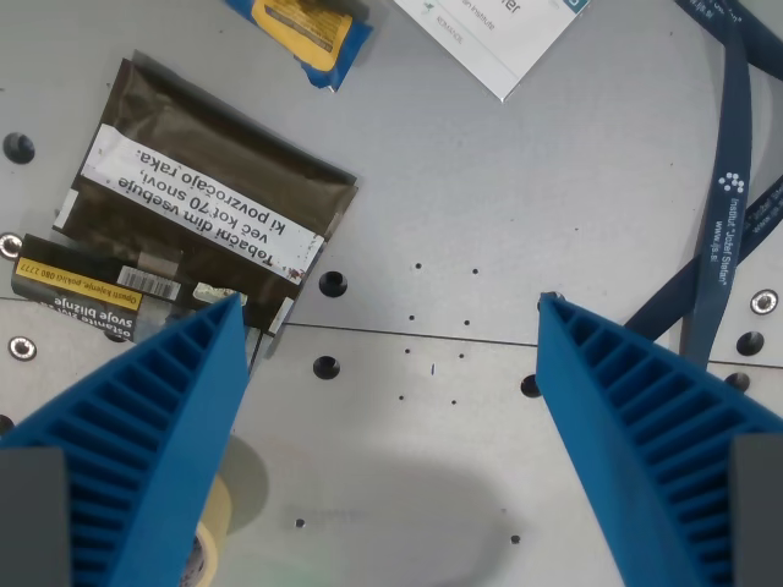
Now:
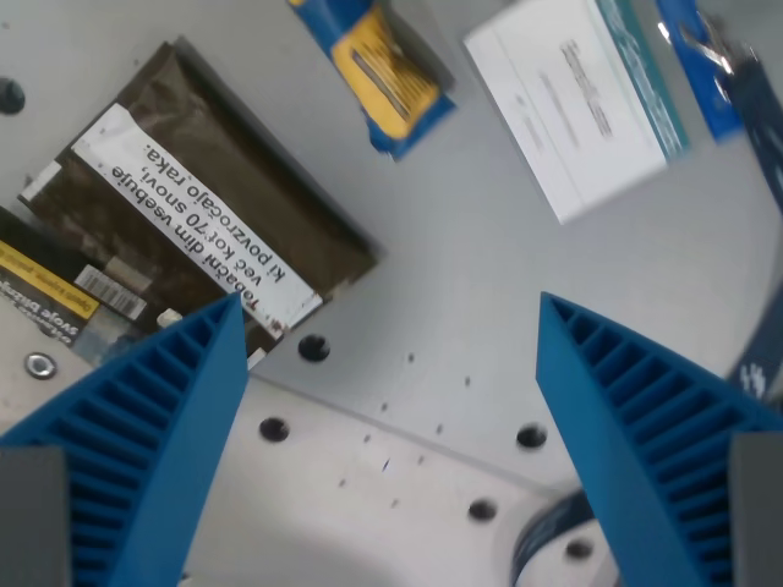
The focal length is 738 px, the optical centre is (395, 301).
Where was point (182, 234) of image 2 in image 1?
[191, 218]
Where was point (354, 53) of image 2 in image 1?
[267, 8]
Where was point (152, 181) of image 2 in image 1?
[151, 180]
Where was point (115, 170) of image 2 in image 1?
[121, 181]
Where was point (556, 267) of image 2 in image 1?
[514, 142]
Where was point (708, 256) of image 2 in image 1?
[647, 85]
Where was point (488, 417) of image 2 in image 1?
[505, 299]
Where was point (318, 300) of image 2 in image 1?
[320, 239]
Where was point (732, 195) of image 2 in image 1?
[646, 22]
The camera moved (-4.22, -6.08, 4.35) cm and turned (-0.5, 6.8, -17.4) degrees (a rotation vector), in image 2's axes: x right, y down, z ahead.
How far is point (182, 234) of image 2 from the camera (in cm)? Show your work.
Match in image 1: (191, 218)
Lens distortion: small
With the camera's turn undone = (191, 218) rotated by (0.5, -6.8, 17.4) degrees = (131, 135)
Parallax in y = 135 - 234 = -99 px
Pixels from centre = 135 - 301 = -166 px
Depth = (focal length * move down - pixels from centre * move ahead) / parallax = (738 * (-6.08) - (-166) * 4.35) / (-99) = (-4487.04 - (-722.1)) / (-99) = -3764.94 / (-99) = 38.0 cm
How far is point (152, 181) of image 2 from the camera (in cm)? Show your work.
Match in image 1: (151, 180)
Lens distortion: small
With the camera's turn undone = (151, 180) rotated by (0.5, -6.8, 17.4) degrees = (102, 84)
Parallax in y = 84 - 181 = -97 px
Pixels from centre = 84 - 301 = -217 px
Depth = (focal length * move down - pixels from centre * move ahead) / parallax = (738 * (-6.08) - (-217) * 4.35) / (-97) = (-4487.04 - (-943.95)) / (-97) = -3543.09 / (-97) = 36.5 cm
